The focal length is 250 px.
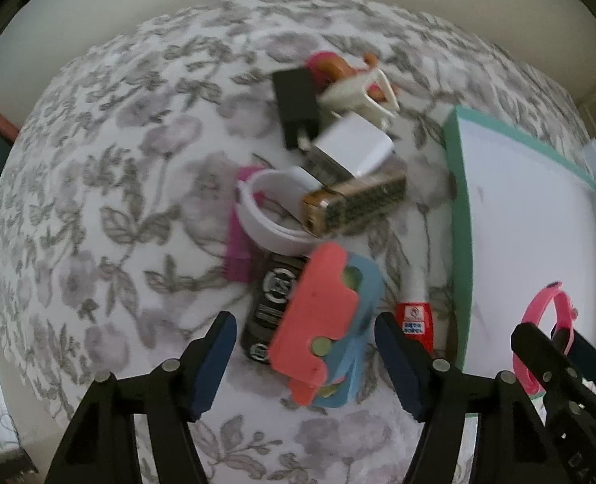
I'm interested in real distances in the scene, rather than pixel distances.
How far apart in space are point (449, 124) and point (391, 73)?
0.081m

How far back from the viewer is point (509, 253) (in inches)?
5.86

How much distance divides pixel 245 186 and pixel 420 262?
0.123 metres

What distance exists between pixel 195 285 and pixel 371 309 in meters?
0.116

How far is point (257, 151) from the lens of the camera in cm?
18.1

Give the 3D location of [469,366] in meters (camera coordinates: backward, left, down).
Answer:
(-0.135, -0.126, 0.090)

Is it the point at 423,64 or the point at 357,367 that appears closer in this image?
the point at 357,367

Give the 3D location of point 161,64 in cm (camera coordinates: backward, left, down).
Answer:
(-22.3, 17.4, -22.8)

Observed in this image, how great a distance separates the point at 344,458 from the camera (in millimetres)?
128

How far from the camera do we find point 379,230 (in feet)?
0.534

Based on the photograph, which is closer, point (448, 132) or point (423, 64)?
point (448, 132)

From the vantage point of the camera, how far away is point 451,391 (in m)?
0.057

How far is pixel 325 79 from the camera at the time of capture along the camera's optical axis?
0.166 meters

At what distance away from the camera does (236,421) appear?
0.456ft

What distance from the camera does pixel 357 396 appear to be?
13.9cm

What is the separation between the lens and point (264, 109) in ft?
0.622

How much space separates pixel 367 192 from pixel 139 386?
14.0cm

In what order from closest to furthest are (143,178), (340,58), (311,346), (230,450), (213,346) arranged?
(213,346)
(311,346)
(230,450)
(340,58)
(143,178)

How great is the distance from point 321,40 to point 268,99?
0.097 meters

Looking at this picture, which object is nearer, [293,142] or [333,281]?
[333,281]

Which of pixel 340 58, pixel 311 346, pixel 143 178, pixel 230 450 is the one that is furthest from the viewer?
pixel 143 178

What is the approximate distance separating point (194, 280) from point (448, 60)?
1.145 ft

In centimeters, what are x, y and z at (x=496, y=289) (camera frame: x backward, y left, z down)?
(-14.4, -15.2, 3.5)
